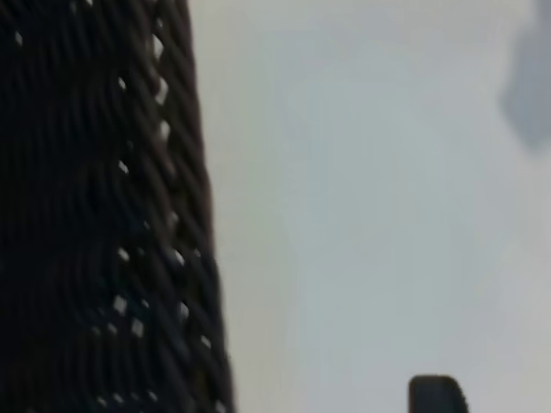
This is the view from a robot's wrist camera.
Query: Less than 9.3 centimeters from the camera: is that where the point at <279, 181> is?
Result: No
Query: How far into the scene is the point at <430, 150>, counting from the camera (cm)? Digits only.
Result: 25.1
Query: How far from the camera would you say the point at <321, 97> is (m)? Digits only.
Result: 0.228
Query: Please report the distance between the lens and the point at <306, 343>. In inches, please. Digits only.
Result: 8.2
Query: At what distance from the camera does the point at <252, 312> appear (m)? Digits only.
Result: 0.201
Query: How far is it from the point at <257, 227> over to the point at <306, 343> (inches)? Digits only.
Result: 1.5
